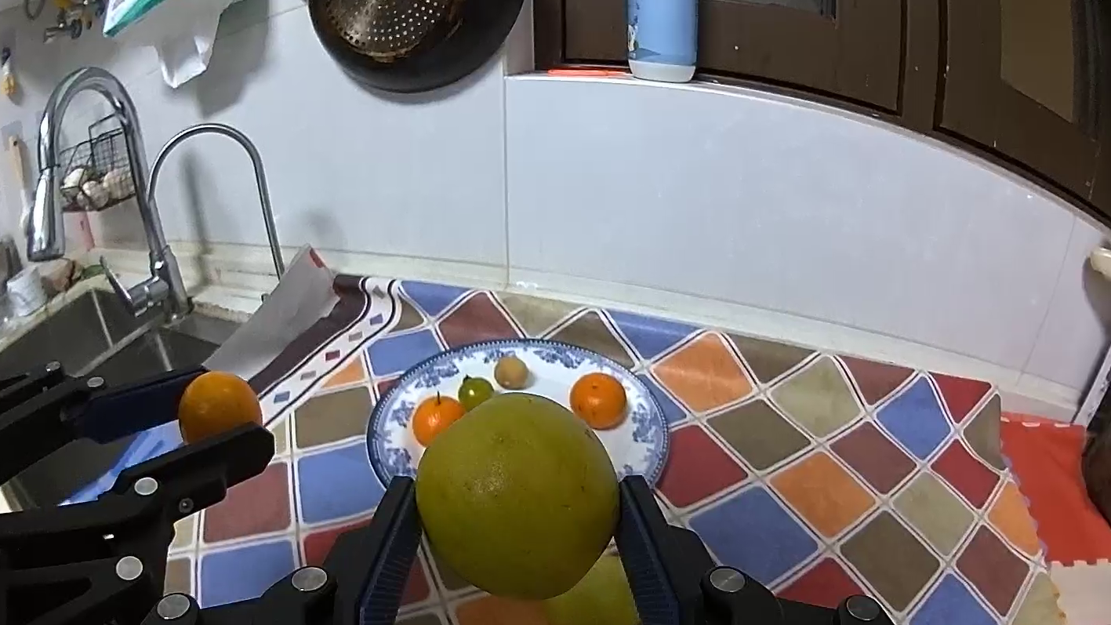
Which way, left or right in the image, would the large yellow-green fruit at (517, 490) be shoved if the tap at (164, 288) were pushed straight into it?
right

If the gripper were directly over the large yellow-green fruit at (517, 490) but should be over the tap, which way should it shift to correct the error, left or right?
left

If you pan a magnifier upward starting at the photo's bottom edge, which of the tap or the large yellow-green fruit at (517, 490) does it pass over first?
the large yellow-green fruit

